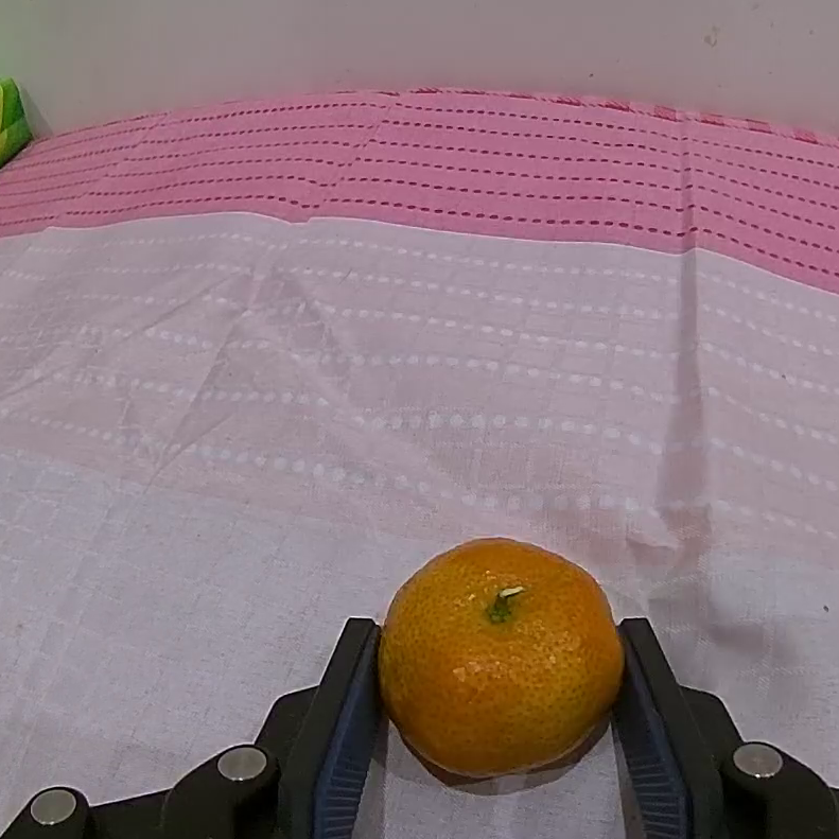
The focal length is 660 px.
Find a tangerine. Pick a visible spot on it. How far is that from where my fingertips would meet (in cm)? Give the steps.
Where the fingertips would meet: at (499, 655), depth ~ 12.9 cm
Tangerine: at (501, 656), depth ~ 9.4 cm
Forward = object depth - fingertip depth = 9.4 - 12.9 = -3.5 cm
Right of the fingertips ~ 0.0 cm
Down from the fingertips ~ -1.0 cm
Straight-line distance = sqrt(forward**2 + right**2 + down**2) = sqrt((-3.5)**2 + 0.0**2 + (-1.0)**2) = 3.6 cm
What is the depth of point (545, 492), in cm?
14.6
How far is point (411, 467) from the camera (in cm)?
15.2
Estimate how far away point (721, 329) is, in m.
0.182
